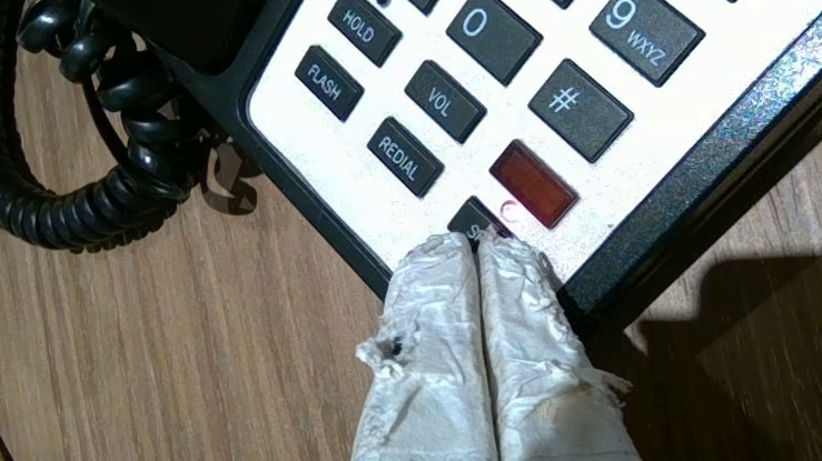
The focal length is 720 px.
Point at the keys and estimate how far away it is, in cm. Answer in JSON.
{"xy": [497, 32], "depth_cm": 11.9}
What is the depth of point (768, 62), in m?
0.101
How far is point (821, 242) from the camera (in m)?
0.134
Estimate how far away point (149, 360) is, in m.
0.202
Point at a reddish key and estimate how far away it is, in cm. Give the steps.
Location: (533, 183)
Edges: (501, 154), (566, 214)
Size in pixels = √((566 − 501)² + (214 − 154)²) = 88 px
Physical size ≈ 1.5 cm
Depth = focal length × physical size / size in pixels = 720 × 1.5 / 88 = 12.3 cm
